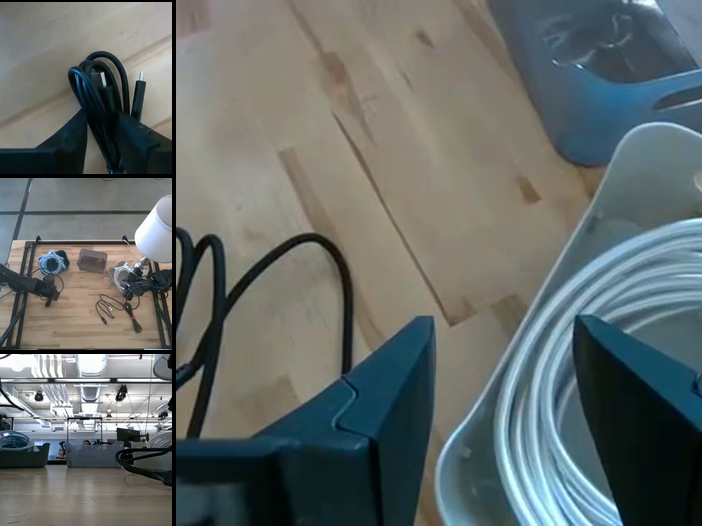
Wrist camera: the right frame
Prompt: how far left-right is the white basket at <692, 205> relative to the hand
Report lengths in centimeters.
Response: right 10.2

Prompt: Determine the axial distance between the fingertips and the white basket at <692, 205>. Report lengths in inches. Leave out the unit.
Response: 5.6

